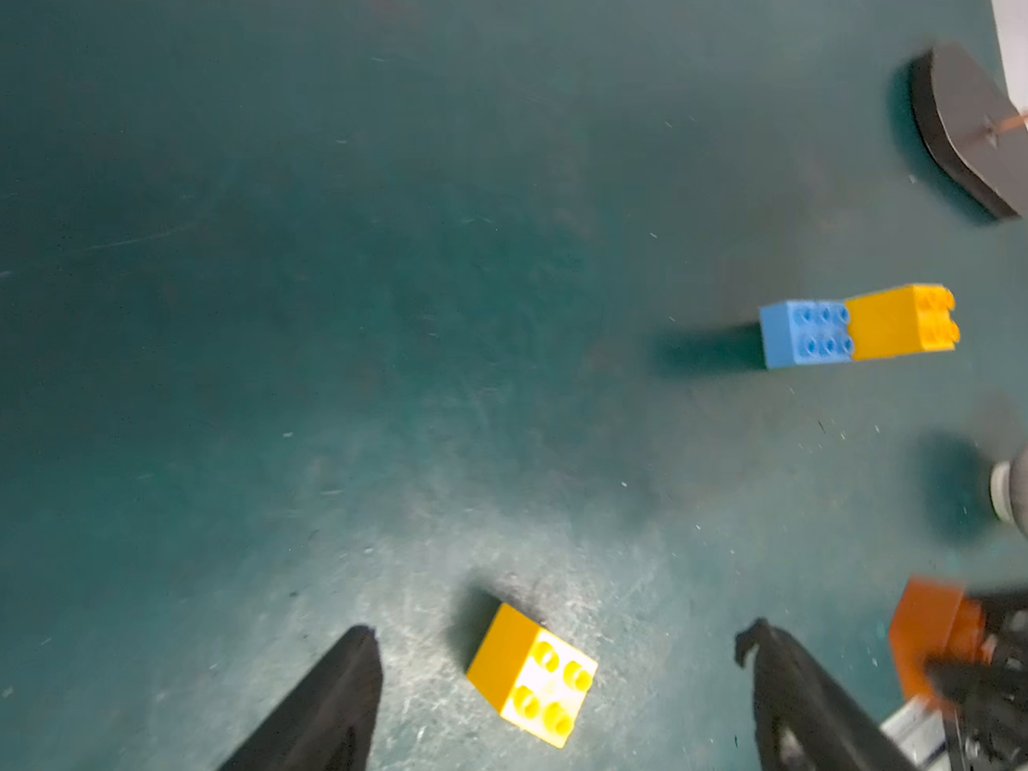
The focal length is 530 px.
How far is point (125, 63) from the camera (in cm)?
18.7
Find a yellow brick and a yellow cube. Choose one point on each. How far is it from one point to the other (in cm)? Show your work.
Yellow brick: at (898, 320), depth ≈ 27.3 cm
Yellow cube: at (532, 676), depth ≈ 20.0 cm
Gap in the image plane ≈ 22.8 cm
Depth gap = 27.3 − 20.0 = 7.3 cm
Straight-line distance = √(gap in the image plane² + depth gap²) = √(22.8² + 7.3²) = 23.9 cm
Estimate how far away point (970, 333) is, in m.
0.49
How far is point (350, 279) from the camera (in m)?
0.22
